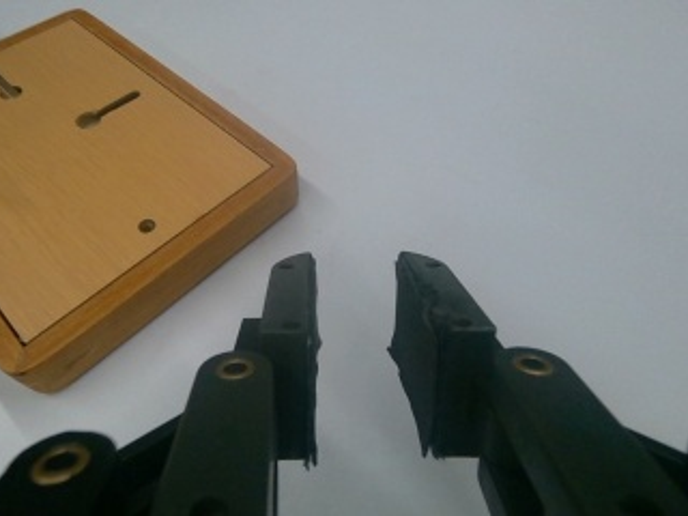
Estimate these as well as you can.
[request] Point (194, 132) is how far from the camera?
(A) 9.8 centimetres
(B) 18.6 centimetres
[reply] (B)
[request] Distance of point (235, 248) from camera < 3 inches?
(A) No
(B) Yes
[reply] (A)
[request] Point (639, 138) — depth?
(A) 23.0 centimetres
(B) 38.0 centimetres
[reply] (A)
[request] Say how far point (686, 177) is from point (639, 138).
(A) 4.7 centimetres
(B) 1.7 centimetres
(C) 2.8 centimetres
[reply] (C)
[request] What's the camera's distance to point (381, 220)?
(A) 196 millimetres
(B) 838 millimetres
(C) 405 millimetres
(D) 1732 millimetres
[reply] (A)
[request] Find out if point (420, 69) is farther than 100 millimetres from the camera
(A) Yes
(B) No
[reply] (A)
